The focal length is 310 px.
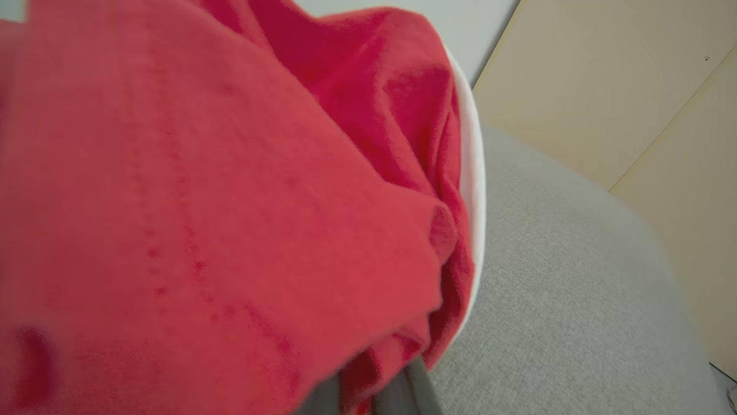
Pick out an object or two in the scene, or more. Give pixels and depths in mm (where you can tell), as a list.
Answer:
- red garment (212, 204)
- seat (552, 296): 188 mm

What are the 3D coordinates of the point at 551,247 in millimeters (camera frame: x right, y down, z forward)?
(145, 32, 239)

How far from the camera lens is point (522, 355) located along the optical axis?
0.460 feet

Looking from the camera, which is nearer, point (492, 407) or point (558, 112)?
point (492, 407)

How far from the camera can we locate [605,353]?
16.0 centimetres

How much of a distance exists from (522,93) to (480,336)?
923 millimetres

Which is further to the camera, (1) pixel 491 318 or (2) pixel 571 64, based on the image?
(2) pixel 571 64

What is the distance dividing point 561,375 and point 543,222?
0.519 ft

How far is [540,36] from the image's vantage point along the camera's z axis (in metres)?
0.814

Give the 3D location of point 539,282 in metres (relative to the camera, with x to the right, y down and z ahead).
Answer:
(0.111, 0.049, 0.195)

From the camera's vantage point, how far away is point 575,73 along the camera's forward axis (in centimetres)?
78.7

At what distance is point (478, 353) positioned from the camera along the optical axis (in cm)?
13.3

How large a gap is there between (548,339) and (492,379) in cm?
5.3

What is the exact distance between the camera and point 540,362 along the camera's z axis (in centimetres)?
14.1

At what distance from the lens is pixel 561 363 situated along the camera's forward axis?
0.144 meters

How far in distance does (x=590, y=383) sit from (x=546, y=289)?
6.1 centimetres

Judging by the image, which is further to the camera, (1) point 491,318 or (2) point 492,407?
(1) point 491,318

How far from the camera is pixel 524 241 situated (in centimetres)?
23.4
